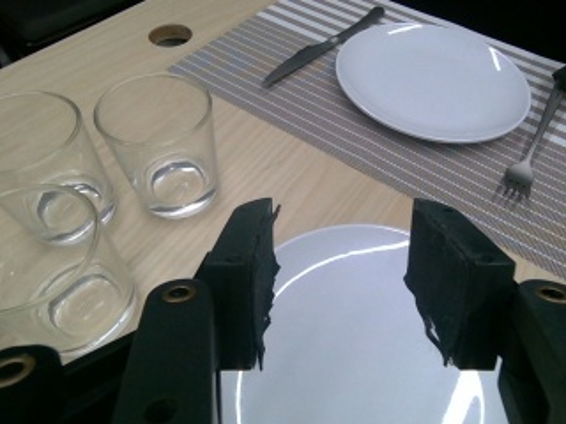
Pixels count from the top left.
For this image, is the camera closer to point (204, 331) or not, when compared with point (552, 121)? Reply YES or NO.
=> YES
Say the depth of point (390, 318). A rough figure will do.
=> Around 25cm.
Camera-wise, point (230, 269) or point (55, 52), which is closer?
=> Point (230, 269) is closer.
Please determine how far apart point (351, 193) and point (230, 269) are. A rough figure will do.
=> Close to 25cm.
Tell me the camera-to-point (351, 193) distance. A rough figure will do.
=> Around 32cm.
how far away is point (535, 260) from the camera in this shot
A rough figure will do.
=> 28cm.
